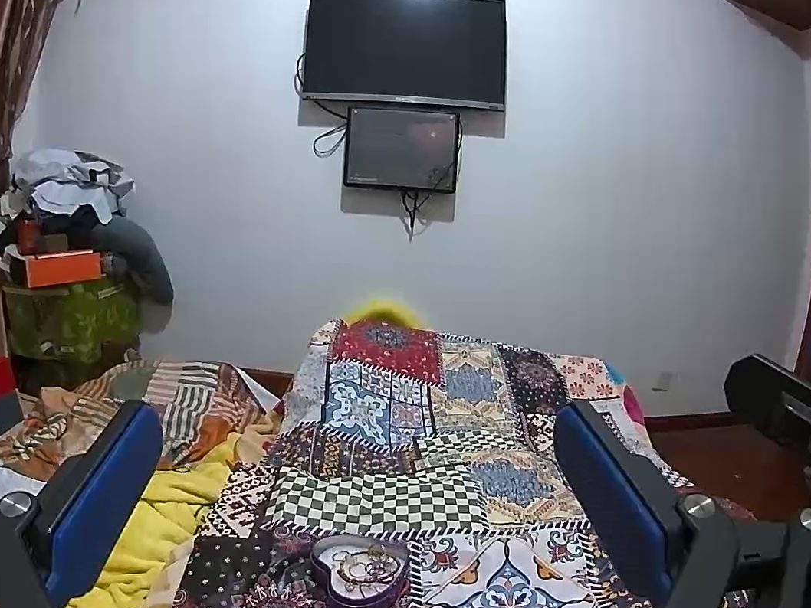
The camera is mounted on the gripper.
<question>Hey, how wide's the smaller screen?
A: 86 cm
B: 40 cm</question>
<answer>B: 40 cm</answer>
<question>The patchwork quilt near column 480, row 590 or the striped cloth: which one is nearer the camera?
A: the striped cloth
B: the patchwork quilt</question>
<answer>B: the patchwork quilt</answer>
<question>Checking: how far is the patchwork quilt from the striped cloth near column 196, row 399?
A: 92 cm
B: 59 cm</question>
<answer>A: 92 cm</answer>
